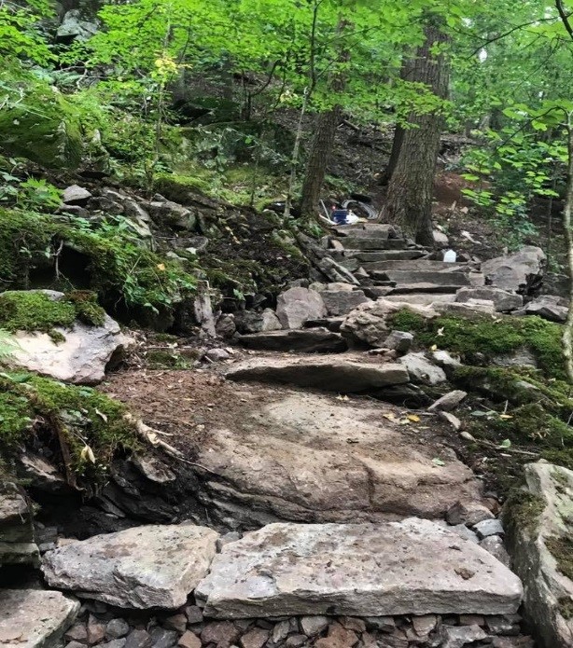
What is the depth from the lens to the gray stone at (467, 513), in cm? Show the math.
Opposite edges: (445, 515), (494, 515)
Actual size parallel to the image plane ≈ 26.2 cm
Size in the image = 494 - 445 = 49 px
Focal length ≈ 490 px
Depth = focal length × actual size / size in the image = 490 × 26.2 / 49 = 262.0 cm
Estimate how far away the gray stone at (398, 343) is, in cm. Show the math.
Opposite edges: (387, 336), (411, 346)
Actual size parallel to the image plane ≈ 25.4 cm
Size in the image = √((411 - 387)² + (346 - 336)²) = 26 px
Depth = focal length × actual size / size in the image = 490 × 25.4 / 26 = 478.7 cm
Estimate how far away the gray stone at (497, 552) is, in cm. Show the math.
Opposite edges: (480, 540), (510, 564)
Actual size parallel to the image plane ≈ 18.9 cm
Size in the image = √((510 - 480)² + (564 - 540)²) = 38 px
Depth = focal length × actual size / size in the image = 490 × 18.9 / 38 = 243.7 cm
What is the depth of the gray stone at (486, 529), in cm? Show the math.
Opposite edges: (474, 531), (502, 525)
Actual size parallel to the image plane ≈ 14.9 cm
Size in the image = √((502 - 474)² + (531 - 525)²) = 29 px
Depth = focal length × actual size / size in the image = 490 × 14.9 / 29 = 251.8 cm
